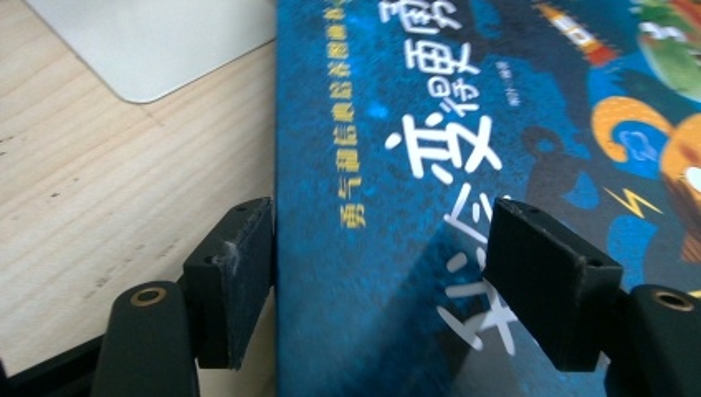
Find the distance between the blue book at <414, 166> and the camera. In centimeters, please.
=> ~11.5 cm
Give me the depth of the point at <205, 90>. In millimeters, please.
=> ~148 mm
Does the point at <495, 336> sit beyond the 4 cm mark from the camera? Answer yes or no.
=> yes
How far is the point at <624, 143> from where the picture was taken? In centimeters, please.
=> ~14.6 cm
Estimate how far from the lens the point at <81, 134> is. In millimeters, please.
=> ~127 mm
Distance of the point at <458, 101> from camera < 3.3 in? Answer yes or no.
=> no
